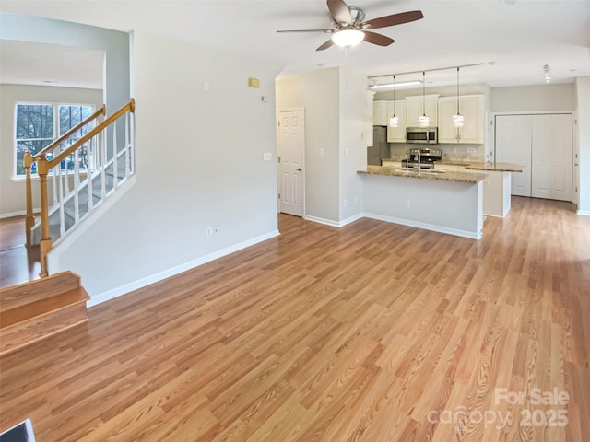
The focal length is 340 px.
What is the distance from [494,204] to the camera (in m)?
6.54

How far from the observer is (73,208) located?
12.9 ft

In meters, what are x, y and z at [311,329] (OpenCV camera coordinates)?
(0.14, 0.91, 2.84)

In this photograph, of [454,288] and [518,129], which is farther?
[518,129]

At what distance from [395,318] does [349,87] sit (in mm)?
4226

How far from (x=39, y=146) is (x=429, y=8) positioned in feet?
24.7

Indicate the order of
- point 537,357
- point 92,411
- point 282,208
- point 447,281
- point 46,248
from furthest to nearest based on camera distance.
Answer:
point 282,208, point 447,281, point 46,248, point 537,357, point 92,411

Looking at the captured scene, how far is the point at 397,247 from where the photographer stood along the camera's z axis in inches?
194

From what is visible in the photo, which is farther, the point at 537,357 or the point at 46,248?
the point at 46,248

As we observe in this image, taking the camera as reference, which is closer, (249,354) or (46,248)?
(249,354)

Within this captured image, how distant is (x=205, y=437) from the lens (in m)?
1.81

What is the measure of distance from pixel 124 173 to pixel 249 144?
5.39 feet

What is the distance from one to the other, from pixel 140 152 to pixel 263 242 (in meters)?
2.22

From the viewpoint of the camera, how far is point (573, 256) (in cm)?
441

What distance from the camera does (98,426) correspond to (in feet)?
6.21

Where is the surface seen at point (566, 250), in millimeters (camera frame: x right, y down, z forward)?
(3735, 399, 4668)

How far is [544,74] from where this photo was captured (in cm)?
618

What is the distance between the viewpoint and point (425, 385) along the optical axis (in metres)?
2.17

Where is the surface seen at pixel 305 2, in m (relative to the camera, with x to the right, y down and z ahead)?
(0.09, -1.78, 2.77)

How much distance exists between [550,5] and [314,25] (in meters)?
2.02

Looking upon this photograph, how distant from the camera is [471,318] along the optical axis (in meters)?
2.97

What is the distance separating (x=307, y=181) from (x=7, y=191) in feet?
18.7

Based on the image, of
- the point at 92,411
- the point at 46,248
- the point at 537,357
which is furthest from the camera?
the point at 46,248
